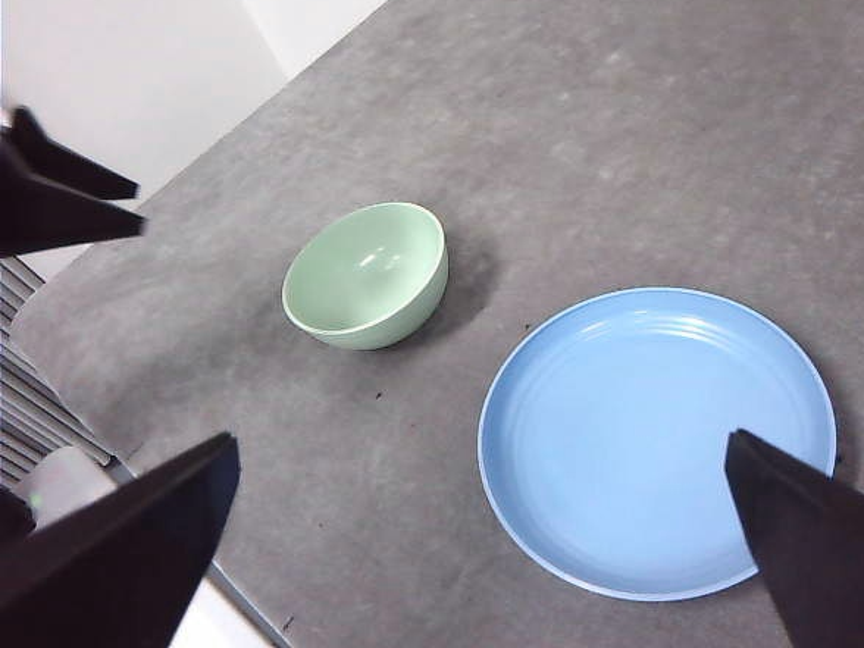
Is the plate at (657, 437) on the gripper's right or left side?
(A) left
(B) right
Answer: B
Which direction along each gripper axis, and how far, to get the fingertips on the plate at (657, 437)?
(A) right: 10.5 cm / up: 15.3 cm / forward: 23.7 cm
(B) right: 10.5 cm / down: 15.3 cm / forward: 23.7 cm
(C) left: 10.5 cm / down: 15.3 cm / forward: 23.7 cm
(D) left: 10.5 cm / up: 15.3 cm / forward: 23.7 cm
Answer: B
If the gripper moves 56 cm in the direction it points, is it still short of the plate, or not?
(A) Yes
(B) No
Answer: B
